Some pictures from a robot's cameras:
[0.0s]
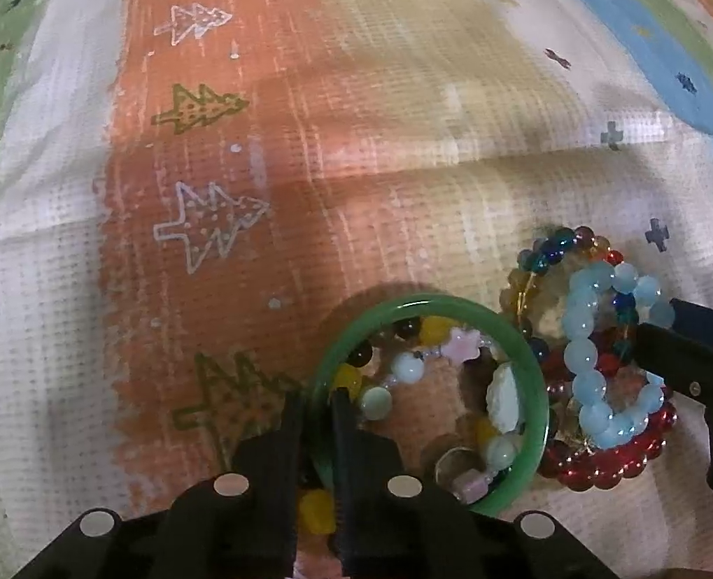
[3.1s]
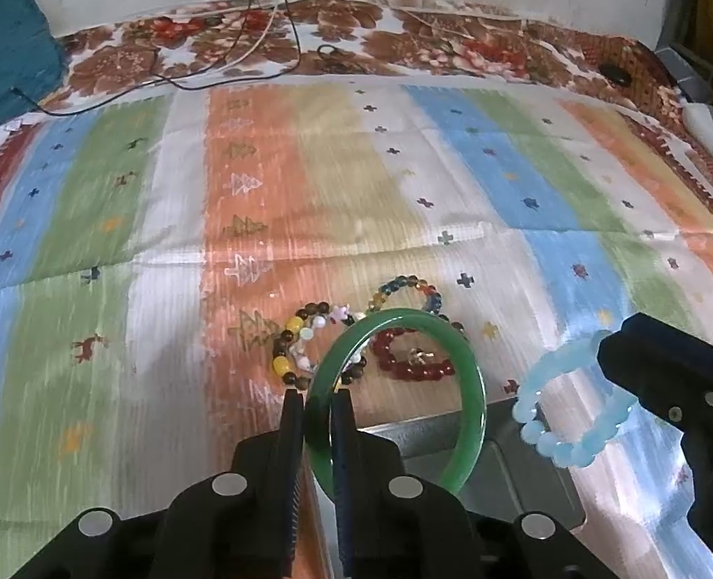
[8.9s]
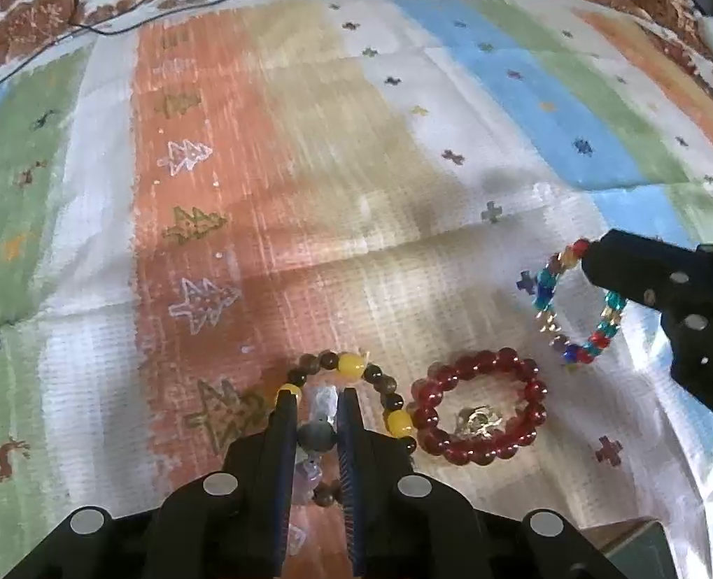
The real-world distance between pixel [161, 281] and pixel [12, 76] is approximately 445 millimeters.
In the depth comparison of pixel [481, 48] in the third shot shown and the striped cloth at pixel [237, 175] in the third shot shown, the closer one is the striped cloth at pixel [237, 175] in the third shot shown.
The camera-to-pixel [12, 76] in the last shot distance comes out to 369 millimeters.
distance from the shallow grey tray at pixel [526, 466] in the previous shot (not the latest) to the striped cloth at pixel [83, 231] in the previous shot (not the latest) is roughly 449 millimeters
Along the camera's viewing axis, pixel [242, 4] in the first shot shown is 193 millimeters out.
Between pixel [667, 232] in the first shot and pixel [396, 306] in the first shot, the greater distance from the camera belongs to pixel [667, 232] in the first shot.
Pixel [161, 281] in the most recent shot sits 235 millimeters from the camera.
